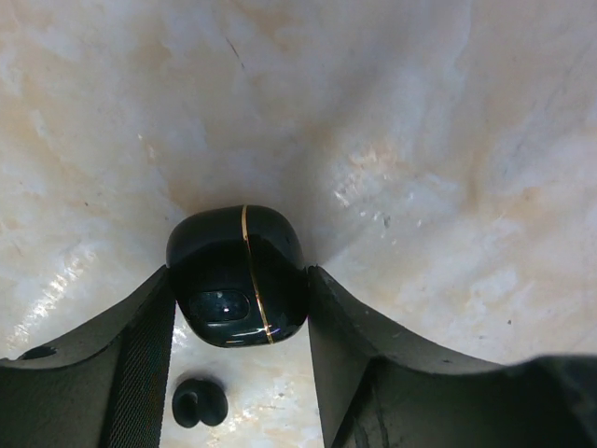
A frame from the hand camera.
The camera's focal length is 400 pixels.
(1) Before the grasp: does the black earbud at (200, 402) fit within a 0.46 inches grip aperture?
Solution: no
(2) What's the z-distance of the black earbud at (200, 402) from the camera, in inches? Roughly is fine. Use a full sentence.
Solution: Along the camera's viewing axis, the black earbud at (200, 402) is 7 inches out.
